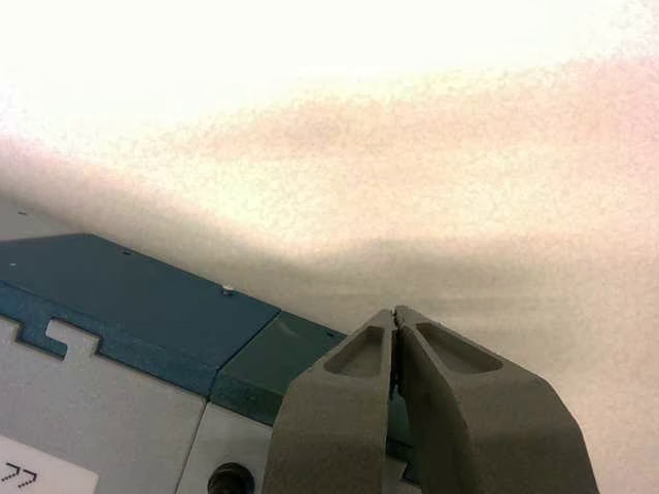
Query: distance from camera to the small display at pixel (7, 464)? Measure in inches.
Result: That's 5.6in.
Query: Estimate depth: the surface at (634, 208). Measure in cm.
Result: Roughly 18.4cm.
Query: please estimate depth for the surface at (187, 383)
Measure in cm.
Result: Around 13.2cm.
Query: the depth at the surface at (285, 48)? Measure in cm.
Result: It's roughly 20.1cm from the lens.
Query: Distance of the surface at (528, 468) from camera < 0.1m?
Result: yes
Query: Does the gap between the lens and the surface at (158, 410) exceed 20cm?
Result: no
